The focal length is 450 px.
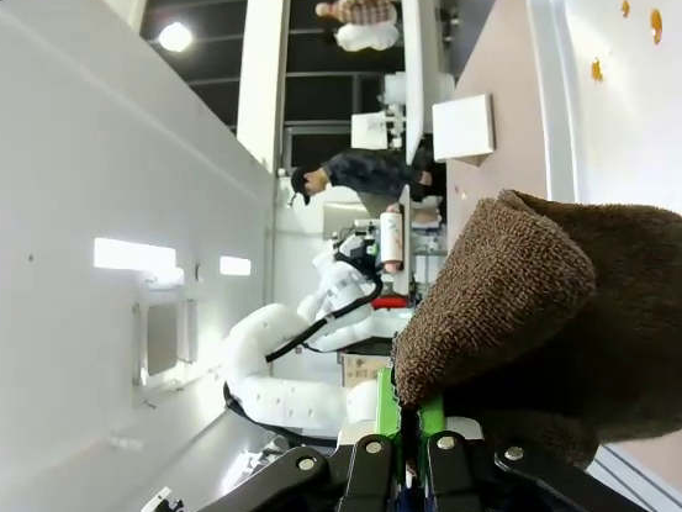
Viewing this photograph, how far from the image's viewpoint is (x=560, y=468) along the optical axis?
8.3 centimetres

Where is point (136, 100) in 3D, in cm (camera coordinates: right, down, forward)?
(-140.8, -108.6, 277.6)

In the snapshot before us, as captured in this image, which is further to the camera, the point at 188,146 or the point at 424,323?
the point at 188,146

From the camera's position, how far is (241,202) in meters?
5.232

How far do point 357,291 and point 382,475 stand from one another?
1.147 metres

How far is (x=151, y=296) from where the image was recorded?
119.75 inches

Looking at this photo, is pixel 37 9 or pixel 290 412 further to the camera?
pixel 37 9

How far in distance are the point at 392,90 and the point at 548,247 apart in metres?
5.226

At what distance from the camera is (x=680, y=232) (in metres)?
0.121

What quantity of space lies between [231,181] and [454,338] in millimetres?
4958

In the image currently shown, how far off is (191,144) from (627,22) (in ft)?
12.777

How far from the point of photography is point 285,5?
5.987 meters

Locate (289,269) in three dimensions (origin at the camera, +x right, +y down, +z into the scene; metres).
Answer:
(-0.727, 0.190, 6.298)

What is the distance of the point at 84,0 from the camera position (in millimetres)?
2036

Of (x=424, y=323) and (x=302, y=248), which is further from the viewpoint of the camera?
(x=302, y=248)

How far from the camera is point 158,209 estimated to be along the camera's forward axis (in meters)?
3.170

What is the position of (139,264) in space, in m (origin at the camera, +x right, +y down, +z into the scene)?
(-1.377, 0.056, 2.882)

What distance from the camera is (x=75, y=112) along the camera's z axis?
2.111m

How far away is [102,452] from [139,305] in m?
1.038

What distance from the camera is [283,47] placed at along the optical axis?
241.62 inches

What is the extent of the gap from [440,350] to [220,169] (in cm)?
466.6

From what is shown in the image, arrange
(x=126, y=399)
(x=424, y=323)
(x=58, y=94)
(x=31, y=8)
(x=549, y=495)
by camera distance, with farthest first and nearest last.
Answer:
1. (x=126, y=399)
2. (x=58, y=94)
3. (x=31, y=8)
4. (x=424, y=323)
5. (x=549, y=495)

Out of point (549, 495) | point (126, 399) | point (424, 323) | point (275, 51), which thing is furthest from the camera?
point (275, 51)
